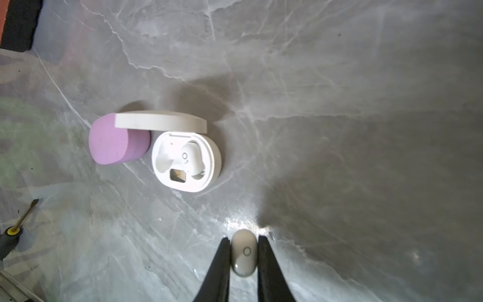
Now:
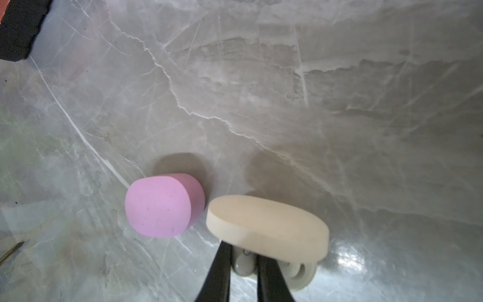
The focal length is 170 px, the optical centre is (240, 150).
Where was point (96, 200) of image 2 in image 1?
[81, 155]
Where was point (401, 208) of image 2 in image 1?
[284, 113]
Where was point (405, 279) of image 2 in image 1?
[290, 175]
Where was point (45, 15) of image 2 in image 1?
[40, 10]
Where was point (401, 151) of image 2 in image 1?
[282, 63]
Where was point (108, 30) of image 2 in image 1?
[80, 11]
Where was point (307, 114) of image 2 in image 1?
[215, 48]
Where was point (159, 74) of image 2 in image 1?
[115, 40]
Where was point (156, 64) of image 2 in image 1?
[113, 32]
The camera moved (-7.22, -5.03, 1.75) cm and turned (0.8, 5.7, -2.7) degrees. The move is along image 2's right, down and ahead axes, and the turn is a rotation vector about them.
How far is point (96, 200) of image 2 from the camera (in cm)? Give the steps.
Same point in image 1: (81, 155)
Lens distortion: small
Without the rotation = (81, 155) rotated by (-0.8, -5.7, 2.7) degrees = (46, 149)
Shift in y = 149 - 200 = -51 px
Pixels from centre = 149 - 150 = -1 px
Depth = (focal length × move down - pixels from centre × move ahead) / shift = (170 × (-5.03) - (-1) × 1.75) / (-51) = (-855.1 - (-1.75)) / (-51) = -853.35 / (-51) = 16.7 cm
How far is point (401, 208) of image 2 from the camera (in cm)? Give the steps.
Same point in image 1: (284, 113)
Lens distortion: small
Without the rotation = (284, 113) rotated by (-0.8, -5.7, 2.7) degrees = (268, 118)
Shift in x = 268 - 401 = -133 px
Pixels from centre = 268 - 240 = 28 px
Depth = (focal length × move right - pixels from centre × move ahead) / shift = (170 × (-7.22) - 28 × 1.75) / (-133) = (-1227.4 - 49) / (-133) = -1276.4 / (-133) = 9.6 cm
